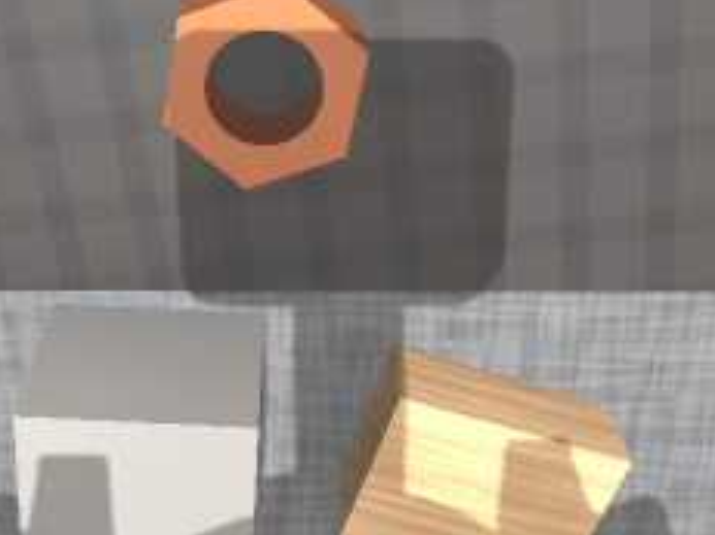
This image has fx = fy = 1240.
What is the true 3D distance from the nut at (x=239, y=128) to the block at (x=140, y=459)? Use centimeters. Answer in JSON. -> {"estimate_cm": 6.1}
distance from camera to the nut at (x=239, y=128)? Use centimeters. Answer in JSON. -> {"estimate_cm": 22.1}
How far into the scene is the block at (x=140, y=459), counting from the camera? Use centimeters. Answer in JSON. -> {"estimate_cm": 21.3}
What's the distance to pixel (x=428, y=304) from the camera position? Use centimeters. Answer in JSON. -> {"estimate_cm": 25.0}
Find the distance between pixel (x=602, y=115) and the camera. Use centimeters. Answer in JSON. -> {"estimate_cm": 23.5}
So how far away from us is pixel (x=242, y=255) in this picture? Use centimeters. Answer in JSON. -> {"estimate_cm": 24.4}
